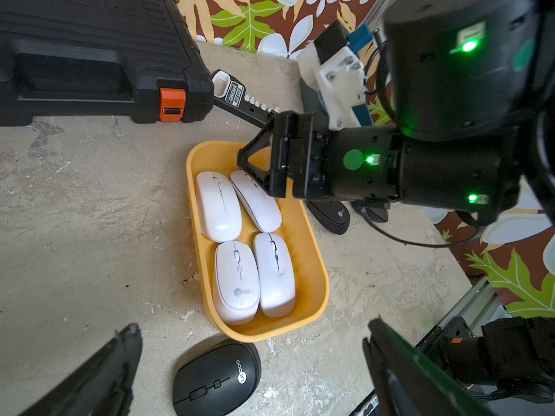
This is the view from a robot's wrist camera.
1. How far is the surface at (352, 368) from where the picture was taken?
Estimated at 0.351 m.
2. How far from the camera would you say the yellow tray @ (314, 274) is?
Looks like 0.314 m.
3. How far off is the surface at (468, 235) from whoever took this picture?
It's roughly 0.659 m from the lens.
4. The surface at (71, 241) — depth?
Estimated at 0.246 m.
